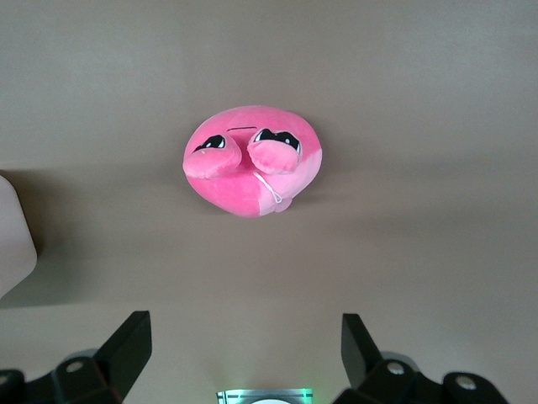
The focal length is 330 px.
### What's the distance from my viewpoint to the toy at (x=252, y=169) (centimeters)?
About 35.7 cm.

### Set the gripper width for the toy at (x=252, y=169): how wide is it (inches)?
About 5.8 in.

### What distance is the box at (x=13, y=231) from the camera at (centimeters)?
About 51.2 cm.

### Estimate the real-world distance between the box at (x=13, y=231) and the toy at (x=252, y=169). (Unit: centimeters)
About 42.8 cm.

